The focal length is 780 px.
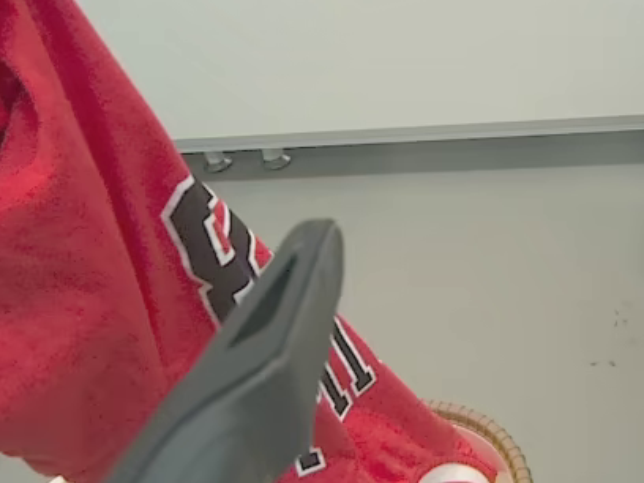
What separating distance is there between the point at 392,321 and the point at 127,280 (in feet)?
1.890

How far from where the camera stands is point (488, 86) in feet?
2.816

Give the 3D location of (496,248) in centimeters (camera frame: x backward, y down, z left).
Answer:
(-82.7, 0.9, -18.8)

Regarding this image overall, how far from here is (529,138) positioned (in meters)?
0.970

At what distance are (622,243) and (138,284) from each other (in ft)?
2.132

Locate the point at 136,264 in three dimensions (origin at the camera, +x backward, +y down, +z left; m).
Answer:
(-0.241, 0.006, 0.053)

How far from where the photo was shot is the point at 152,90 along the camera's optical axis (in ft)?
3.261

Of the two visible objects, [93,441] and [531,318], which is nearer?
[93,441]

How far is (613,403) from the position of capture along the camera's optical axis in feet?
2.087

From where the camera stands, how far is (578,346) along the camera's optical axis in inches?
27.22

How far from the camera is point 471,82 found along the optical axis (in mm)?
862

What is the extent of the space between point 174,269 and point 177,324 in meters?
0.017

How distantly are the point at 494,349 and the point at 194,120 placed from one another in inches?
19.71

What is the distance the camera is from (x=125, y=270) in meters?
0.229

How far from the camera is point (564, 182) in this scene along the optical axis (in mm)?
882

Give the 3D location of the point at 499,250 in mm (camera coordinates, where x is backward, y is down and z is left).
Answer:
(-825, 11, -191)

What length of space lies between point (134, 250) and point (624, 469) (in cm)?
48.6

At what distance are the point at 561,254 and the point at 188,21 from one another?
501 mm

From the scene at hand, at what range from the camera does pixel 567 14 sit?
0.776 meters
